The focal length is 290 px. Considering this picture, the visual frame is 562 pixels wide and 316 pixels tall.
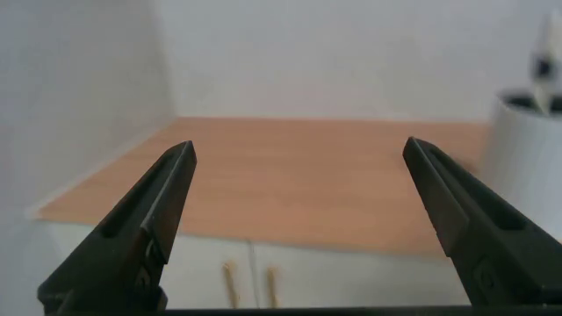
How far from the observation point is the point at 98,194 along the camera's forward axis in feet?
1.918

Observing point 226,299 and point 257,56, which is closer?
point 226,299

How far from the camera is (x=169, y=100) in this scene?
1032 mm

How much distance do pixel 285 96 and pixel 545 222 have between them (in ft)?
2.446

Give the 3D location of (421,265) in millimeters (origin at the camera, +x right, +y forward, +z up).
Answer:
(233, 470, -168)

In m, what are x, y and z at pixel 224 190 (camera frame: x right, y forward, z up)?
(-0.112, 0.575, -0.055)

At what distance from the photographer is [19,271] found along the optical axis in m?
0.547

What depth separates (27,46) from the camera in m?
0.560

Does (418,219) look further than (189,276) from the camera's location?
No

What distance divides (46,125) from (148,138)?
0.879ft

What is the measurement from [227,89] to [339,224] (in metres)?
0.691

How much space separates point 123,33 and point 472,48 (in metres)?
1.019

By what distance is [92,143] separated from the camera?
719 mm

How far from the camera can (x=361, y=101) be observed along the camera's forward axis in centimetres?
95.6

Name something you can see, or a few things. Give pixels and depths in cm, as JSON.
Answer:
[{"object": "holder", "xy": [528, 148], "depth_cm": 38.7}]

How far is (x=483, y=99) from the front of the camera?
0.903 m

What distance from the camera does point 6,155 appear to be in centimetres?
52.7

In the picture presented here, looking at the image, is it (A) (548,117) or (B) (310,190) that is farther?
(B) (310,190)
